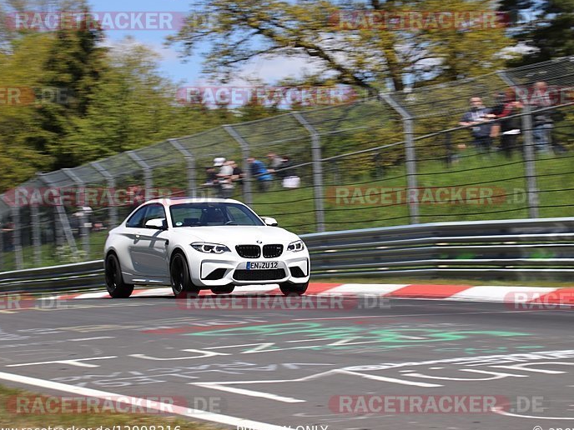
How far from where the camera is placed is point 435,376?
273 inches

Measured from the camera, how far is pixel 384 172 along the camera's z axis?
16868mm

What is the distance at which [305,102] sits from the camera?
102ft

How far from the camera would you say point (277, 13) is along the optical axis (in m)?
30.8

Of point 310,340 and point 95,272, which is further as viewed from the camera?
point 95,272

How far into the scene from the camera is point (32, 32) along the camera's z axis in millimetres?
53708

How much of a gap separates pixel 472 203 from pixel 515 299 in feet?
11.0

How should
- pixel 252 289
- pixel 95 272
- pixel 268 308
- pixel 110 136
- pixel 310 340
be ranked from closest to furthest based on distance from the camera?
pixel 310 340 → pixel 268 308 → pixel 252 289 → pixel 95 272 → pixel 110 136

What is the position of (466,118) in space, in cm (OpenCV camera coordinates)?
(267, -143, 1572)

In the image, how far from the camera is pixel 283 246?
1405 centimetres

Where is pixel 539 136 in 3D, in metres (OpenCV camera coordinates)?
(3.48, -1.09, 14.64)

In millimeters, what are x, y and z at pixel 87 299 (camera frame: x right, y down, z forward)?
(-3157, 1338, 16717)

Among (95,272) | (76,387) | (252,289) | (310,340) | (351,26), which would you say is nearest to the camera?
(76,387)

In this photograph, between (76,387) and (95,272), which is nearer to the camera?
(76,387)

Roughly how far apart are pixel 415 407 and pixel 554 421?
80 cm

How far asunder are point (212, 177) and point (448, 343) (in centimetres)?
1138

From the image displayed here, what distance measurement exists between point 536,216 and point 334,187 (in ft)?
12.9

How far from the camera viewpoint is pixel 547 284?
14.0m

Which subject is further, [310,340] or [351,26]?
[351,26]

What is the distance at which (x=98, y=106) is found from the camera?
46.8 m

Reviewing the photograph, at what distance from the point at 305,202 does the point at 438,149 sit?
3011mm

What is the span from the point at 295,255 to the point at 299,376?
7046 millimetres

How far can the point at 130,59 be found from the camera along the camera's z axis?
51.6 m
